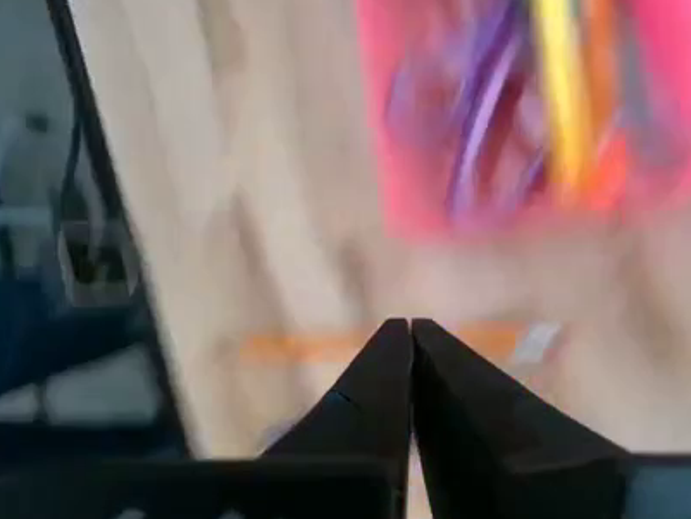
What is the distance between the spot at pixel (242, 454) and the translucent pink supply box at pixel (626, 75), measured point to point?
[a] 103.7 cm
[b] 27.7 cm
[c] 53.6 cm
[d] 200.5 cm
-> b
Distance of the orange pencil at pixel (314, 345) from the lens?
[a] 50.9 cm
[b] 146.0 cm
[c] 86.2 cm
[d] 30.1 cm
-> d
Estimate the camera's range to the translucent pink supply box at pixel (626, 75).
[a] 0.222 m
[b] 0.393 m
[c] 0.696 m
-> a
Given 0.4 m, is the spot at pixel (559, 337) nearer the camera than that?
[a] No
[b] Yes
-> b
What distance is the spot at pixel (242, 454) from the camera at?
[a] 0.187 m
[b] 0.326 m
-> b
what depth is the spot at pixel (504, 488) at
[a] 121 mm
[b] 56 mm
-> b
